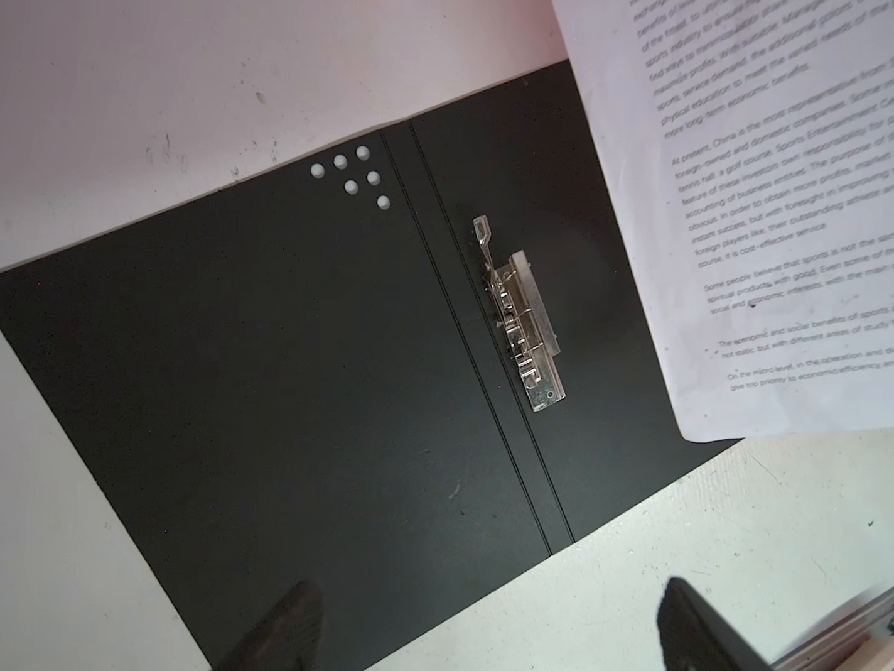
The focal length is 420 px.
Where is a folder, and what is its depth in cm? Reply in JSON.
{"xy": [268, 364], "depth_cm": 26.6}
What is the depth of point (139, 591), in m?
0.261
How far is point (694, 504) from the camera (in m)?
0.355
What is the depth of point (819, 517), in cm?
39.0
